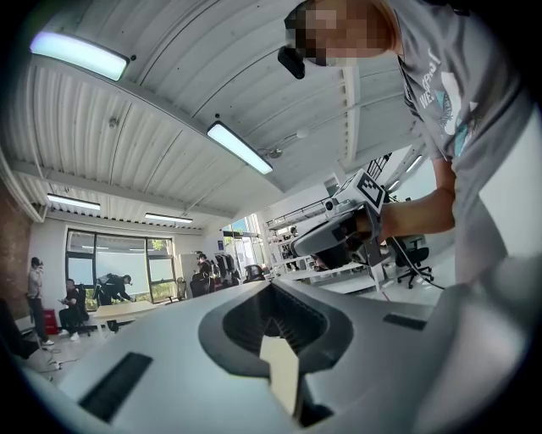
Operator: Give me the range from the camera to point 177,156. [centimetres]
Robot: Estimated at 165.4 centimetres.
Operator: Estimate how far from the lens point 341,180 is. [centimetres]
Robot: That's 300.7 centimetres.
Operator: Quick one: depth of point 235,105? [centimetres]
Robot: Approximately 126.9 centimetres.
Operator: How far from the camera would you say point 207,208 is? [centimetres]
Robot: Approximately 355.6 centimetres.
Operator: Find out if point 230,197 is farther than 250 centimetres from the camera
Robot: Yes
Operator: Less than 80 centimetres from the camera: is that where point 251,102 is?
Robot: No
